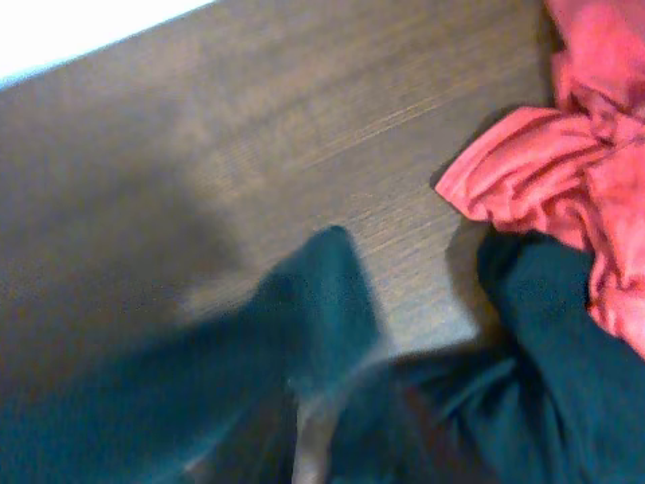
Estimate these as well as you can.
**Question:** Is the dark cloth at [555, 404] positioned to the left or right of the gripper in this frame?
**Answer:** Right.

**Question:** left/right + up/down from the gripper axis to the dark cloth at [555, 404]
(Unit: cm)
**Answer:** 13.4 cm right and 13.5 cm down.

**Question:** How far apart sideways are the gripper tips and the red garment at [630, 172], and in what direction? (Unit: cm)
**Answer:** 19.4 cm right.

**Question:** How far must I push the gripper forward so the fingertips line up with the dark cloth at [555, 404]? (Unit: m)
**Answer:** Approximately 0.135 m.

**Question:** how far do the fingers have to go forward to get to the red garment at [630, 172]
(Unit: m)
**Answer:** Approximately 0.215 m.

